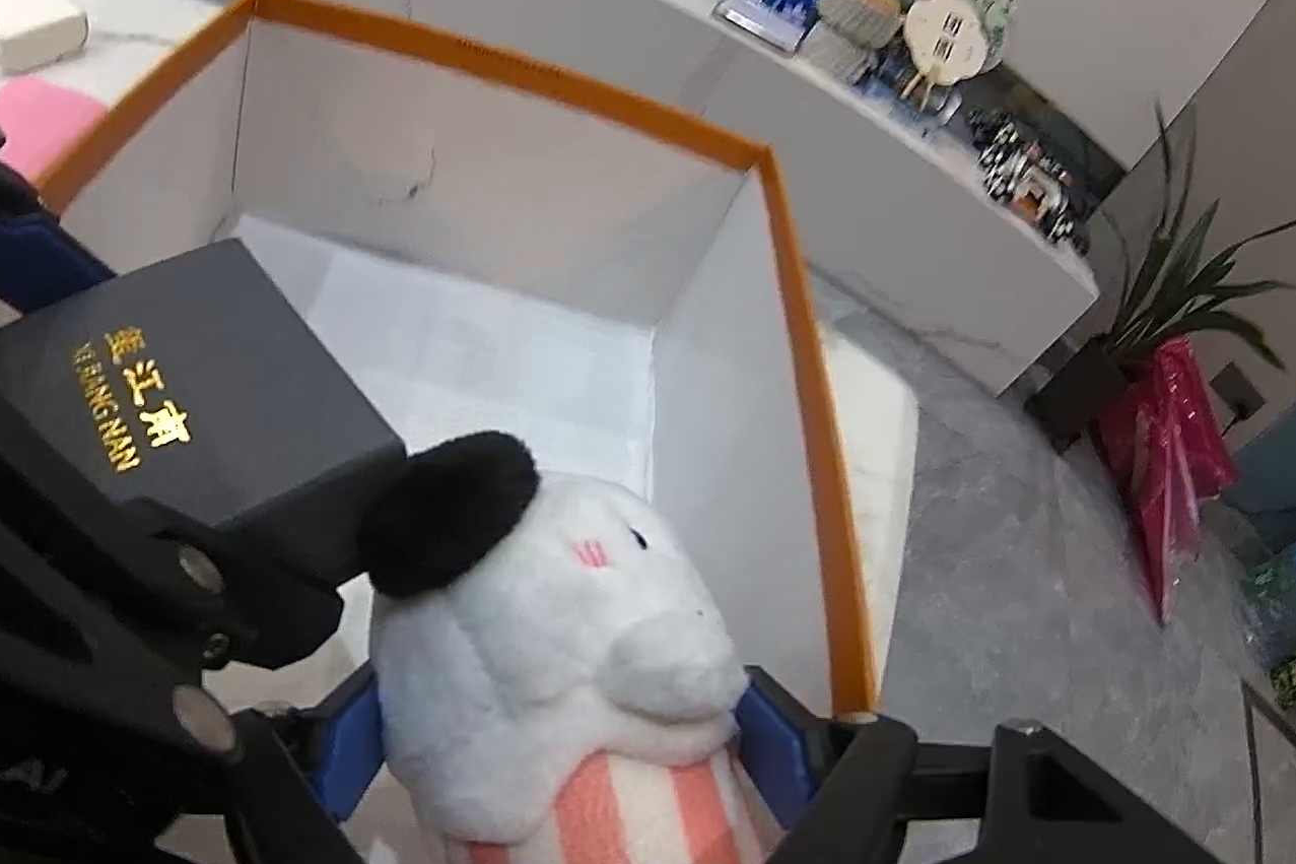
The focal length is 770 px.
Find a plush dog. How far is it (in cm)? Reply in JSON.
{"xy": [560, 675], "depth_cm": 11.0}
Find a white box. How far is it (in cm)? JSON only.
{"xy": [30, 20], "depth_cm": 31.2}
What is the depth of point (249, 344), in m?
0.124
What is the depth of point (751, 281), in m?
0.258
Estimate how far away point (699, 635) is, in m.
0.113
